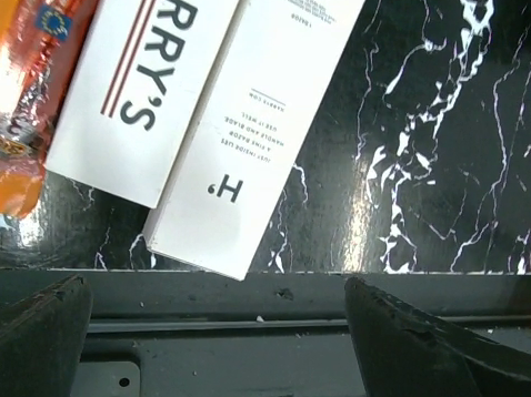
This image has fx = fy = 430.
- Which answer, left or right, is the mistaken side of the gripper where the orange pack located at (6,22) sits in the camera view?
- right
- Is the orange pack closer to the image's right edge than to its left edge?
- no
- Would the white cardboard box located at (163,16) be in the half of this photo touching the neighbouring image if the neighbour went on the left?
- yes
- Would the test x < width / 2 evaluate to true for the white cardboard box located at (163,16)?
- yes
